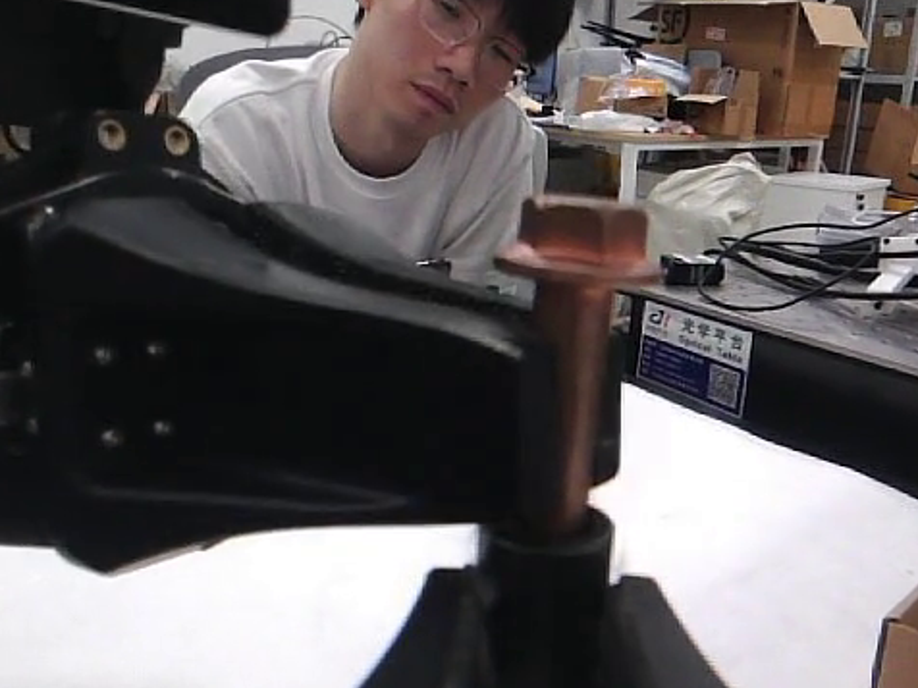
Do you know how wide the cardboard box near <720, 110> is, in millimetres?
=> It's about 239 millimetres across.
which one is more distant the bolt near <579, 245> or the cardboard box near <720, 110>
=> The cardboard box, it's more distant.
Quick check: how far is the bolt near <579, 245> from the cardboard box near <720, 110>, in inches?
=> About 109.4 inches apart.
